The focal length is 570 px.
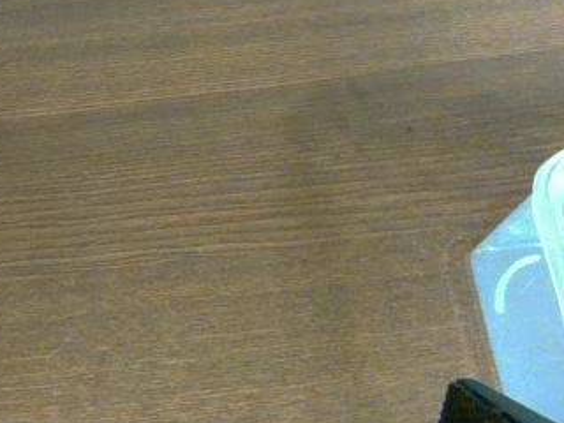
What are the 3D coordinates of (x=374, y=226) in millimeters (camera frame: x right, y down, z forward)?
(49, 8, 332)

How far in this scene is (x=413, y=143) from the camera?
352 millimetres

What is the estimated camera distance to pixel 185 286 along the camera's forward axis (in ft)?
1.023

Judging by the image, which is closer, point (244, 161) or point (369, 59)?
point (244, 161)

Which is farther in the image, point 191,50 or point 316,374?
point 191,50

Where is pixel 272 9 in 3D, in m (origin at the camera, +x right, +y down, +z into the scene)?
(-0.007, -0.132, 0.381)

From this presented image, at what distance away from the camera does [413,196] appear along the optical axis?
0.340m

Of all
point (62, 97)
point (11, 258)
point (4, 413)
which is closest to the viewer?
point (4, 413)

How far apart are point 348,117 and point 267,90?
2.03 inches

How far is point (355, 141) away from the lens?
0.350m

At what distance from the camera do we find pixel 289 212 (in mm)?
331

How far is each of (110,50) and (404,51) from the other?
0.187 meters

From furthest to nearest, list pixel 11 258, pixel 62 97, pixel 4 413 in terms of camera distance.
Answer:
pixel 62 97
pixel 11 258
pixel 4 413

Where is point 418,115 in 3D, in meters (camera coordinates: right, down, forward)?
(0.079, -0.057, 0.359)

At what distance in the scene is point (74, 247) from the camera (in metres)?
0.314

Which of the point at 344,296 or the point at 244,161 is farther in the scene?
the point at 244,161

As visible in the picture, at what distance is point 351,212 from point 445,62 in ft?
0.381

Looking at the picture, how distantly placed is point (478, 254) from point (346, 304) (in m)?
0.076

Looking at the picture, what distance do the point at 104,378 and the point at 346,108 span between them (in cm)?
21.0

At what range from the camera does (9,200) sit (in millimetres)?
321

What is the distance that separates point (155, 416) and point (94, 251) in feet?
0.318

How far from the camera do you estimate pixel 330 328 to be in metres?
0.310

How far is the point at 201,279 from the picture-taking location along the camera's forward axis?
31.4 cm
